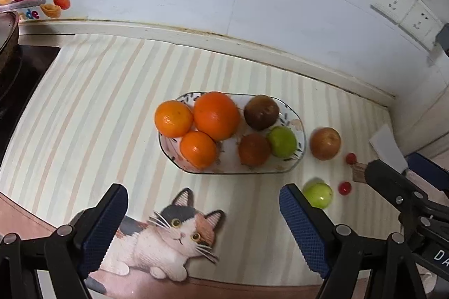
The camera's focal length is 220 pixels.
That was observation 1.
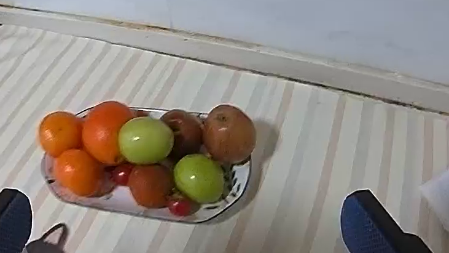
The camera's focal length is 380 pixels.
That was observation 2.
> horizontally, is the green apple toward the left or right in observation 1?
right
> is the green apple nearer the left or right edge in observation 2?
left
